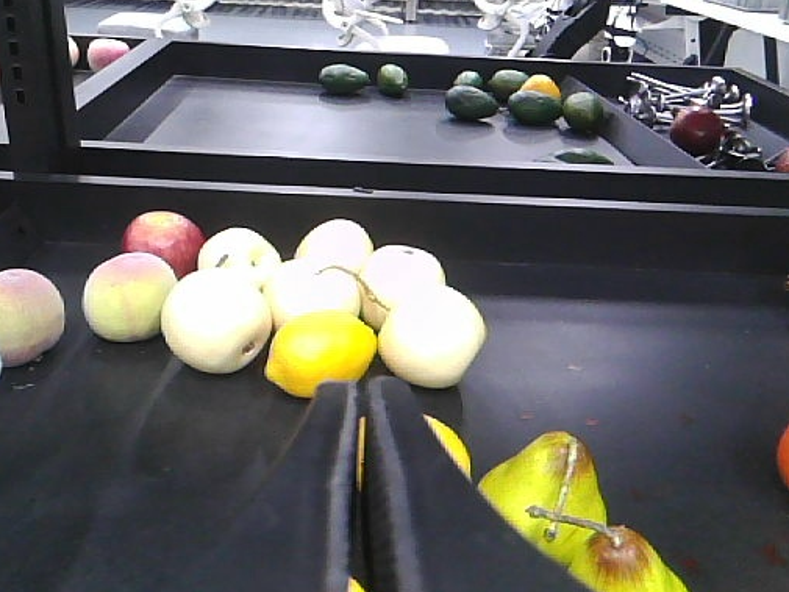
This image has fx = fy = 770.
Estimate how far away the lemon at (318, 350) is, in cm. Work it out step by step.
Real span ≈ 8.7 cm
Opposite edges: (265, 371), (372, 331)
Span in pixels = √((372 − 265)² + (371 − 331)²) = 114 px
Depth = focal length × real span / span in pixels = 770 × 8.7 / 114 = 58.8 cm
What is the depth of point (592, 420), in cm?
58.7
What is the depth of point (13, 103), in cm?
81.3
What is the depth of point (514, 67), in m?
1.568
